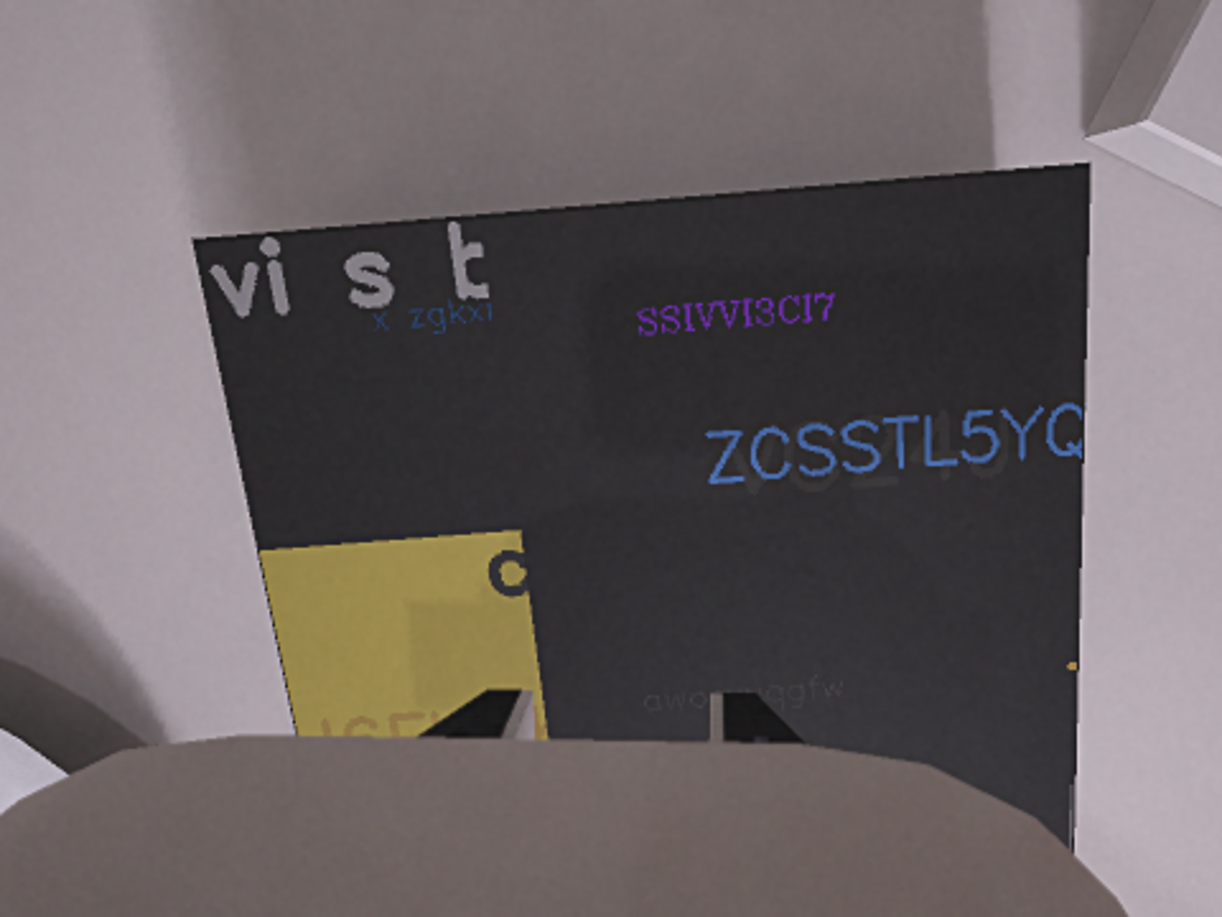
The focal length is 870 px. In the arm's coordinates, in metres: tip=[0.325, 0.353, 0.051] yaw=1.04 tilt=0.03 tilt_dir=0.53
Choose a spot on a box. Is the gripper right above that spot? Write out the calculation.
Box: pixel (681, 467)
Spot straight below the gripper: (643, 566)
Error right in the image ≈ 0.006 m
Error up in the image ≈ 0.019 m
Image right, in the arm's axes = (cos(yaw), sin(yaw)) = (cos(1.04), sin(1.04)) = (0.506, 0.862)
Image up, in the arm's axes = (-sin(yaw), cos(yaw)) = (-0.862, 0.506)
Move = error right · image right + error up · image up = 0.006 · (0.506, 0.862) + 0.019 · (-0.862, 0.506) = (-0.013, 0.015) m
New position = tip + move = (0.325, 0.353) + (-0.013, 0.015) = (0.312, 0.368) m
Distance to move = √((-0.013)² + 0.015²) = 0.01985 m
Lined up (within 0.02 m)? 0.01985 < 0.02, so yes
